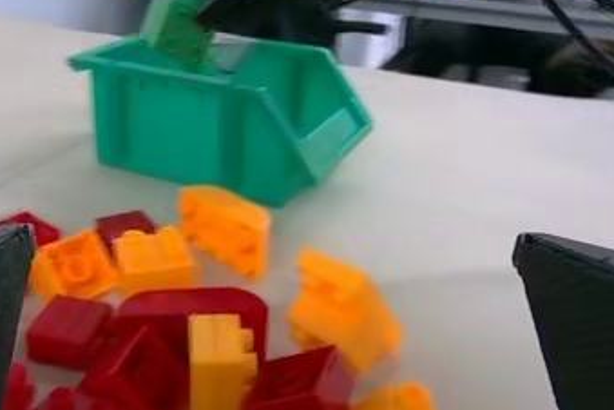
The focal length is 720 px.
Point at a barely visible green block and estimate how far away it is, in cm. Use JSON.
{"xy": [172, 29], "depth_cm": 39.9}
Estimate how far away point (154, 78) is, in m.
0.425
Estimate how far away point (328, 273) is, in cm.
29.7
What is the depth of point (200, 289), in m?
0.300
